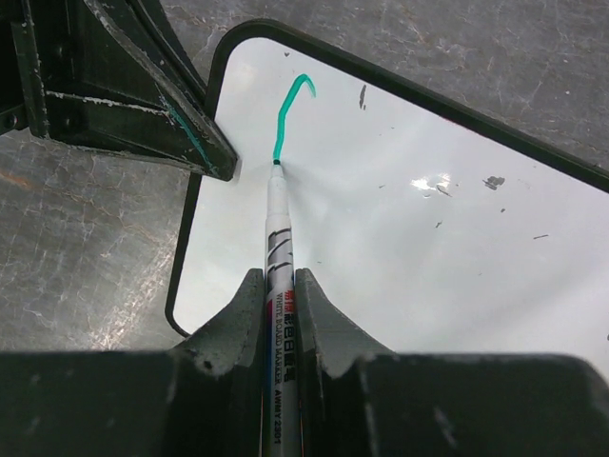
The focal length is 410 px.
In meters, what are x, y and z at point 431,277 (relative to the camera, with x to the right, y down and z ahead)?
(0.059, 0.023, 0.193)

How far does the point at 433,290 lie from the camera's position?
19.7 centimetres

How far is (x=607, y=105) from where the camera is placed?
33.5 centimetres

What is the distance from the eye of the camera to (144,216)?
12.04 inches

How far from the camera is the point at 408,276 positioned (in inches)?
7.73

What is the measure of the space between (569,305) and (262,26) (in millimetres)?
168

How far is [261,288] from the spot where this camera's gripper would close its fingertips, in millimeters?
32

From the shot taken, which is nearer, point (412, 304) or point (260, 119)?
point (260, 119)

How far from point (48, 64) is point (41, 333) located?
0.726ft

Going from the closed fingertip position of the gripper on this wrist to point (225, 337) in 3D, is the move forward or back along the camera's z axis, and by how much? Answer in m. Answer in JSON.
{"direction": "back", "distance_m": 0.067}

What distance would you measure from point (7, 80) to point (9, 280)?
0.653 feet

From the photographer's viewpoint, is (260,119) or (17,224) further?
(17,224)

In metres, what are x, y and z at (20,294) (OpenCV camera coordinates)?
(-0.212, 0.049, 0.295)

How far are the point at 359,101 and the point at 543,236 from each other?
0.089 m

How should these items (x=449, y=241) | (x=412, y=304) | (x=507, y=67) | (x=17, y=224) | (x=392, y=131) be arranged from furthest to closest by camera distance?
1. (x=507, y=67)
2. (x=17, y=224)
3. (x=412, y=304)
4. (x=449, y=241)
5. (x=392, y=131)

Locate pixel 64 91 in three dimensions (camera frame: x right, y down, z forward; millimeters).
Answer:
(-96, -55, 159)

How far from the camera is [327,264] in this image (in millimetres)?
209

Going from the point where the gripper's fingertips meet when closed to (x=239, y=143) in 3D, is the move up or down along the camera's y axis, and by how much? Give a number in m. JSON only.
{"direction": "up", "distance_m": 0.055}

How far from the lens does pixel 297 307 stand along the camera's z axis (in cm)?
10.4

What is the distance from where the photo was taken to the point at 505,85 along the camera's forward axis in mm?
333

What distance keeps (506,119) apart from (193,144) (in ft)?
0.871

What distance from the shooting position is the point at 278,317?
0.326ft

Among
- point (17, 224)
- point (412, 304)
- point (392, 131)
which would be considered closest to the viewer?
point (392, 131)

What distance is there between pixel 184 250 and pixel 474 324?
0.157m

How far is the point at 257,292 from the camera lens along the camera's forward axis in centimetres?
11.3

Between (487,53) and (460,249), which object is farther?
(487,53)

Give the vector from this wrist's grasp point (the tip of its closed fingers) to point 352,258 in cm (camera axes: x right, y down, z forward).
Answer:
(3.1, -0.3, 5.2)
